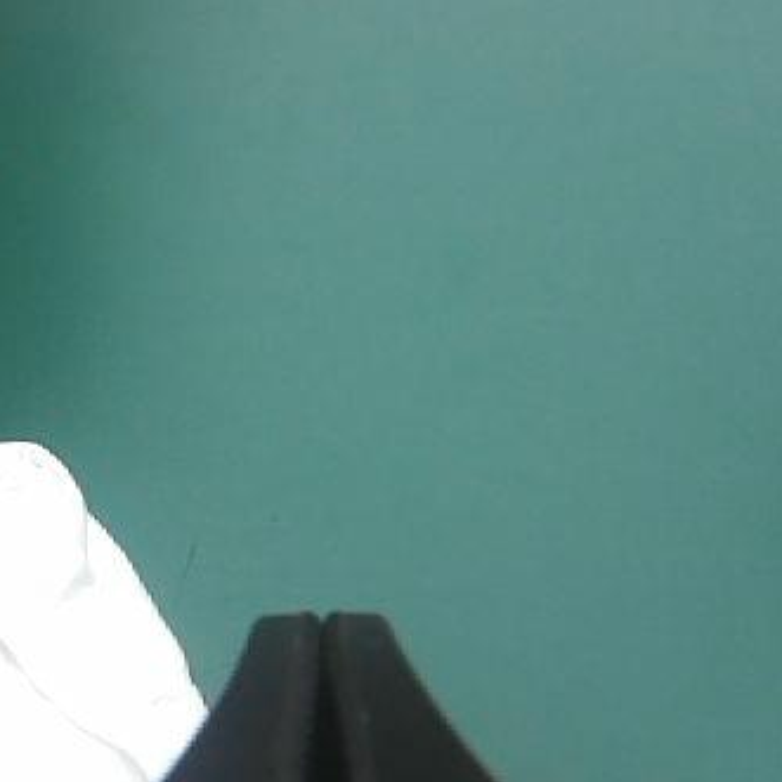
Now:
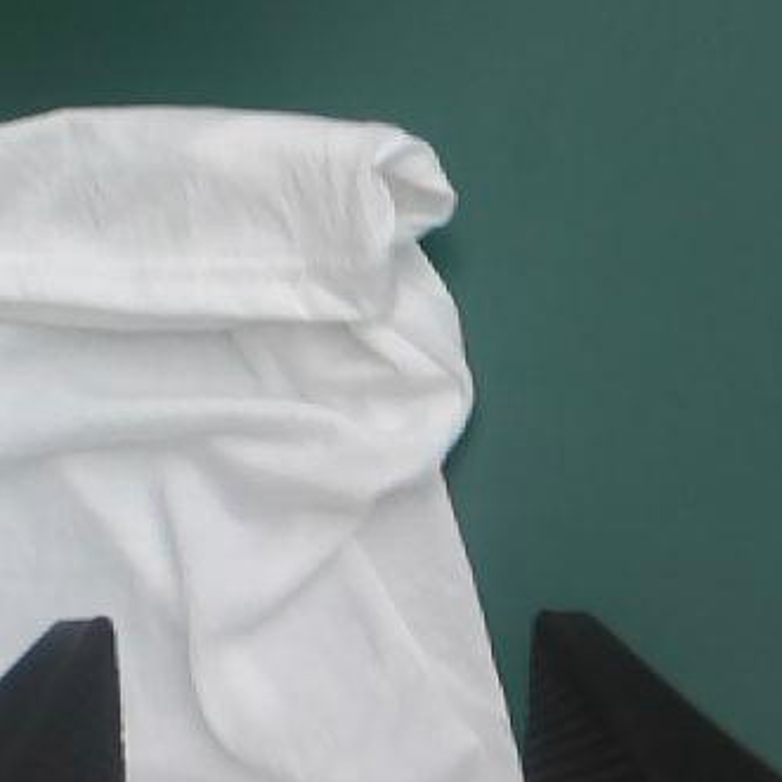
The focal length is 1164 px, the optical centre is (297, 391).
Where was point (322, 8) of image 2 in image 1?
[162, 42]
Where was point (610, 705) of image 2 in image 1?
on the gripper
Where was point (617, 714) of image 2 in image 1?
on the gripper
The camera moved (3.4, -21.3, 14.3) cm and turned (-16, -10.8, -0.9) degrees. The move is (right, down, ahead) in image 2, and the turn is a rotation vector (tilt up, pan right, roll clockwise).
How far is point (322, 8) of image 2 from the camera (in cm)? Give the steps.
Same point in image 1: (162, 42)
Lens distortion: small
Corrected for the turn = (162, 42) rotated by (16, 10.8, 0.9) degrees = (389, -355)
Disparity in y = -355 - 8 = -363 px
Pixels from centre = -355 - 391 = -746 px
Depth = (focal length · move down - pixels from centre · move ahead) / disparity = (1164 · (-21.3) - (-746) · 14.3) / (-363) = (-24793.2 - (-10667.8)) / (-363) = -14125.4 / (-363) = 38.9 cm
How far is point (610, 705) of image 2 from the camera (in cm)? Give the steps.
Same point in image 1: it moves with the camera, so can't triangulate
Depth by eye ≈ 9.6 cm
